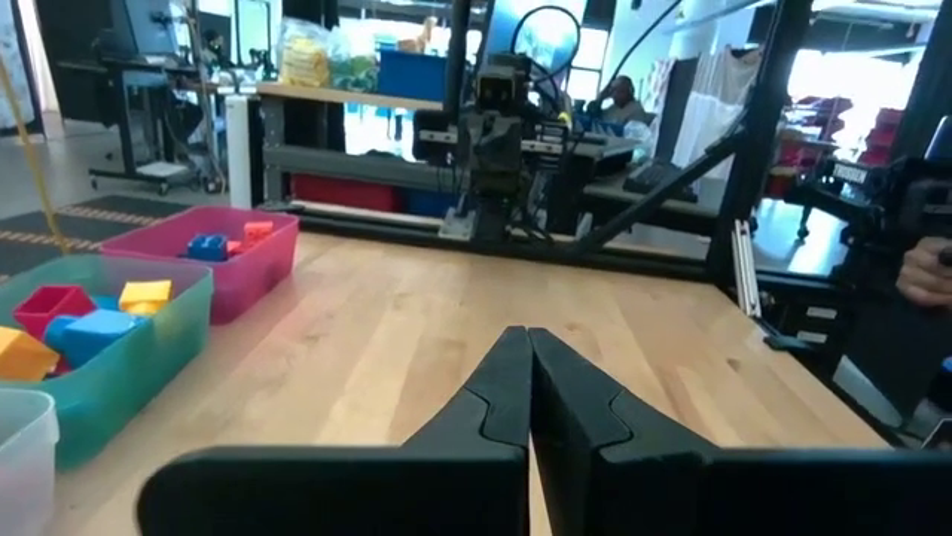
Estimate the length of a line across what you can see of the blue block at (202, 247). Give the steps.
Actual span ≈ 3.8 cm
Edge pixels: (188, 246), (225, 249)
Apparent span = √((225 - 188)² + (249 - 246)²) = 37 px
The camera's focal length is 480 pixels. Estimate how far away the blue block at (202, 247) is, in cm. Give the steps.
Distance from the camera = focal length · actual span / apparent span = 480 · 3.8 / 37 = 49.3 cm
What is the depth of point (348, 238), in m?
0.695
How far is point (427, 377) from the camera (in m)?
0.408
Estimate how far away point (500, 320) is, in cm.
52.0
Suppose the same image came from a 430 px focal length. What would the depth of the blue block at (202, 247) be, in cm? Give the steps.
Distance from the camera = focal length · actual span / apparent span = 430 · 3.8 / 37 = 44.2 cm
